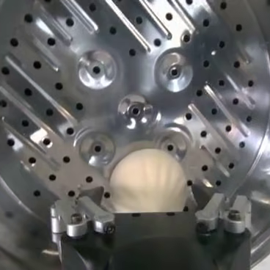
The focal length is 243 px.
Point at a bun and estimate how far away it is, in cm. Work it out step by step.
Pixel: (147, 180)
Edge pixels: (110, 181), (187, 179)
Size in pixels = √((187 - 110)² + (181 - 179)²) = 77 px
True size ≈ 7.8 cm
Depth = focal length · true size / size in pixels = 243 · 7.8 / 77 = 24.6 cm
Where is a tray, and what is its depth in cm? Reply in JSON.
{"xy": [236, 111], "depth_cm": 24.7}
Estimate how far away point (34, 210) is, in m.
0.239
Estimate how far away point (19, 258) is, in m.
0.178
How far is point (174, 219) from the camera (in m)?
0.164
